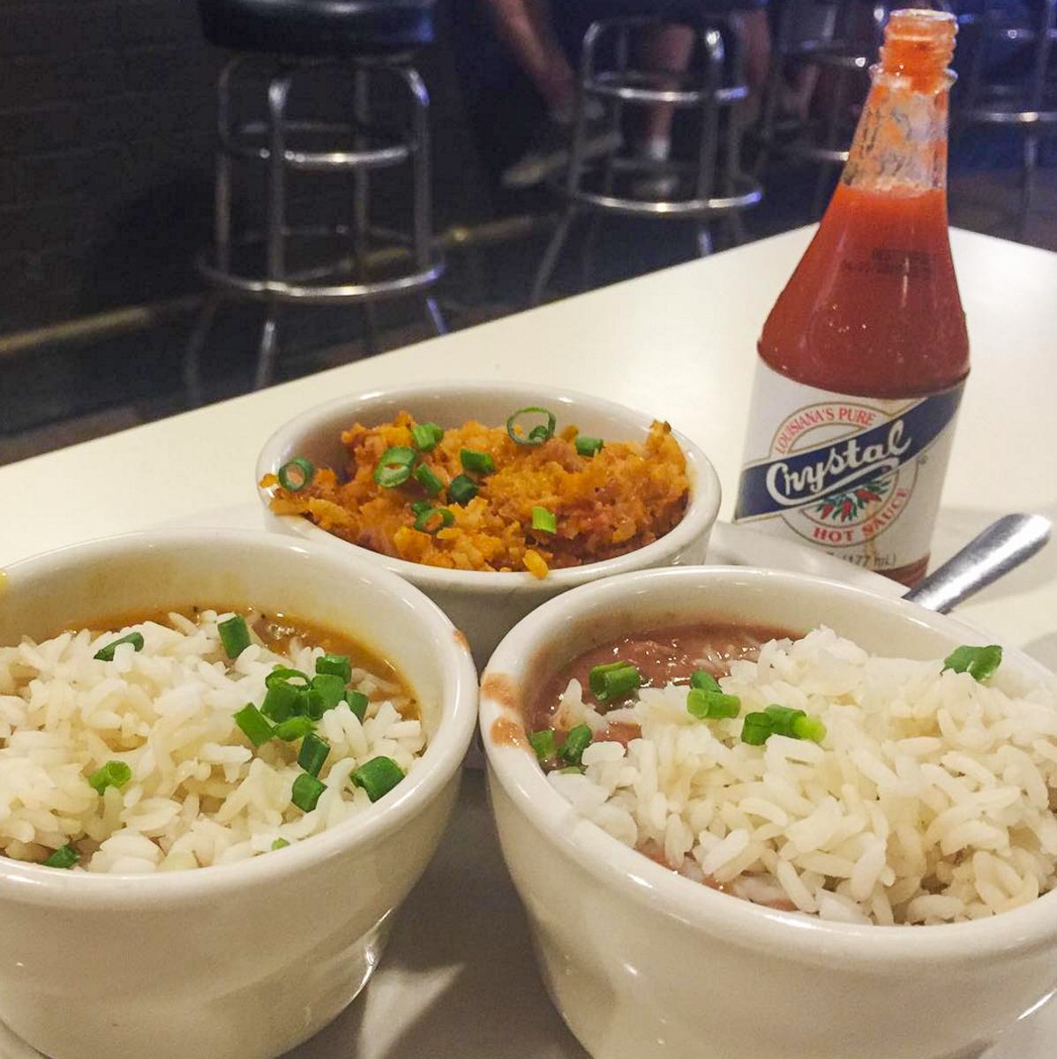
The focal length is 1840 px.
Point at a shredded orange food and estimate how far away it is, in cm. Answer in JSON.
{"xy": [502, 498], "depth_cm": 45.3}
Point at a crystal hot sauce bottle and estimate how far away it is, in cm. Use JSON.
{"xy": [866, 337], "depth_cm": 47.5}
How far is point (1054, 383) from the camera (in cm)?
66.9
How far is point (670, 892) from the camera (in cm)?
33.9
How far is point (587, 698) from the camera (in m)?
0.40
